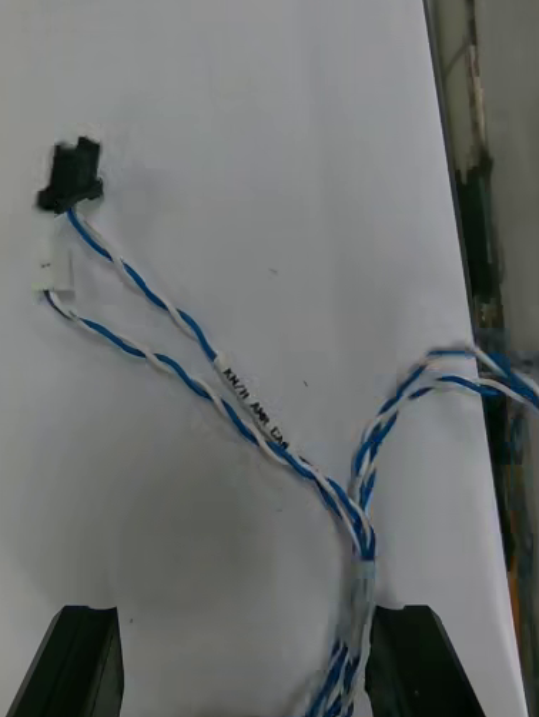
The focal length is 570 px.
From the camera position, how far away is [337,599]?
115mm

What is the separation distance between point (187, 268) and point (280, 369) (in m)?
0.03

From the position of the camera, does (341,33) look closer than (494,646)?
Yes

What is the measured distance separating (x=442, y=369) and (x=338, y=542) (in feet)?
0.13

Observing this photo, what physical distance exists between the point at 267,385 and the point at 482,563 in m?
0.06

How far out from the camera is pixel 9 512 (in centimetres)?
10.8

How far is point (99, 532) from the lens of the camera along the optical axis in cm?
10.9

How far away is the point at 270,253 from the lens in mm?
103

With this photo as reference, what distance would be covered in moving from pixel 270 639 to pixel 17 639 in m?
0.05

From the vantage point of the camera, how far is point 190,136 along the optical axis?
98 millimetres

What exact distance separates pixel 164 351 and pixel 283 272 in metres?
0.03

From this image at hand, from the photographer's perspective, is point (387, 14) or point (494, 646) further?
point (494, 646)

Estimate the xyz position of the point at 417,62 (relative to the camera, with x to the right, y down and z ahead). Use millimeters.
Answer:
(26, -52, 99)

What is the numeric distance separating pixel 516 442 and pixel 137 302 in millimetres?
77

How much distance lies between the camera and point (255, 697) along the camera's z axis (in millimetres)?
117

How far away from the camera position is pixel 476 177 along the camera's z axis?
103mm

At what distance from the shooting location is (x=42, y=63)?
0.10 meters

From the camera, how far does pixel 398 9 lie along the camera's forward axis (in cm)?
9.7

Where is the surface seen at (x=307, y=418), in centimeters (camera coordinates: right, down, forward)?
(0.7, 1.1, 10.8)

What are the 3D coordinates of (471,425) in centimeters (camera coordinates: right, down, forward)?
(3.9, 1.3, 11.0)
